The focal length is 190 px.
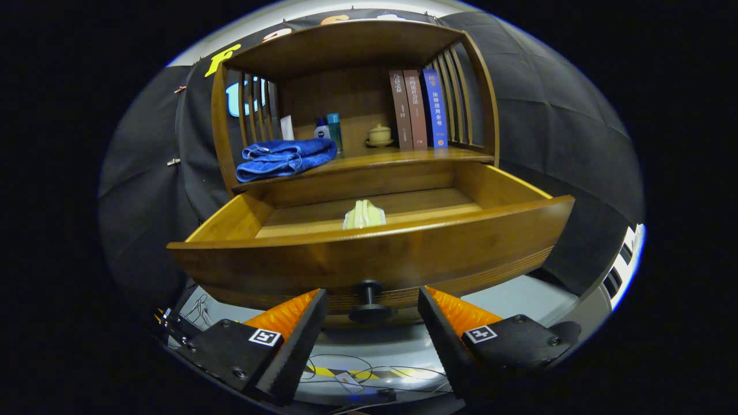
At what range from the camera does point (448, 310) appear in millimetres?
99

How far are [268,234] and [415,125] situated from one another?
459 mm

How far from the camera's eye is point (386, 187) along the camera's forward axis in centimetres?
44.7

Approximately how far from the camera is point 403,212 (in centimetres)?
37.3

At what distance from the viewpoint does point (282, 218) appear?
40.2 centimetres

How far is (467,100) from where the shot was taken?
317 millimetres

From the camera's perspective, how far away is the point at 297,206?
45.5cm

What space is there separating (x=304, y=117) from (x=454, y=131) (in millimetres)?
482

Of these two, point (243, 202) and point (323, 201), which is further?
point (323, 201)

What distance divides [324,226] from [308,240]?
0.233m

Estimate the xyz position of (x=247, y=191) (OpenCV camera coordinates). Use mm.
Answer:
(-261, -57, 327)

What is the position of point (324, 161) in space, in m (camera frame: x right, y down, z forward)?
(-0.100, -0.127, 0.364)

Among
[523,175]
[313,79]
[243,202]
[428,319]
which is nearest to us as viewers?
[428,319]

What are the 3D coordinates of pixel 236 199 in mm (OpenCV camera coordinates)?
(-259, -34, 287)

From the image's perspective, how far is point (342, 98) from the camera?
19.87 inches

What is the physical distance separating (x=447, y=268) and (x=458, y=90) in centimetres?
48.1

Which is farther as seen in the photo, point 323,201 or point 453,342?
point 323,201

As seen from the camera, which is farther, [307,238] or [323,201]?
[323,201]

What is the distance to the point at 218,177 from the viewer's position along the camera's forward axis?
2.825 feet

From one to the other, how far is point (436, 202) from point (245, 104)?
562 millimetres

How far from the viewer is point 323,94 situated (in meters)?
0.492

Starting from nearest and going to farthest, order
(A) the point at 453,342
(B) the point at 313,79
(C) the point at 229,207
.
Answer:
(A) the point at 453,342
(C) the point at 229,207
(B) the point at 313,79

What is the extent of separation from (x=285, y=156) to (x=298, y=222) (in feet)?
0.520
